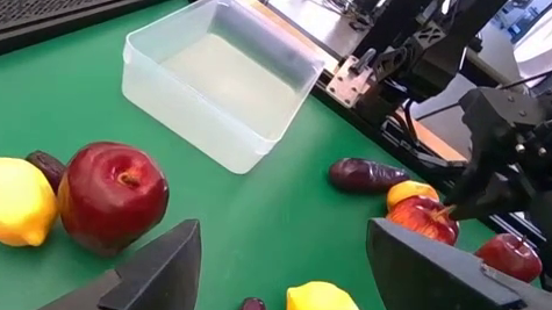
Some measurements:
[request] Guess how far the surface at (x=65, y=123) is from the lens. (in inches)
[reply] approximately 13.7in
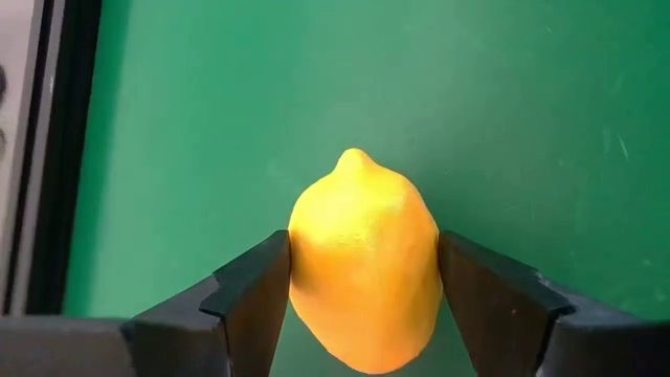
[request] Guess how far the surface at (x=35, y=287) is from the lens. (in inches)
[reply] approximately 6.6in
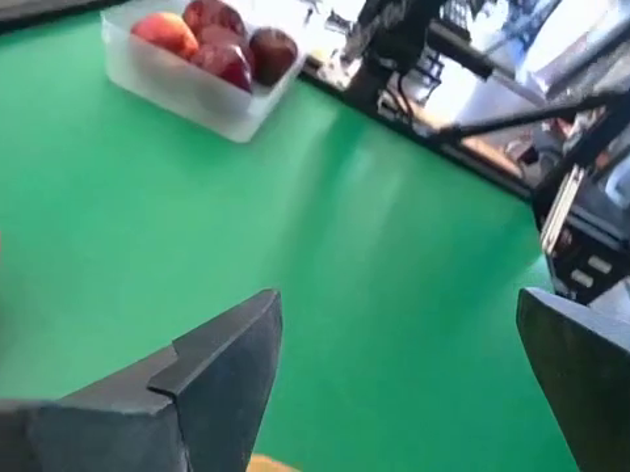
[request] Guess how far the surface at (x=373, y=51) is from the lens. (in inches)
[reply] approximately 26.1in
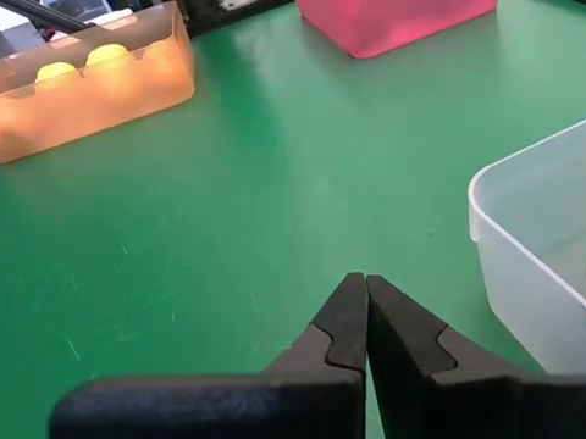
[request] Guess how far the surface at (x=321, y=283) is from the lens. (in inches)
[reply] approximately 8.5in
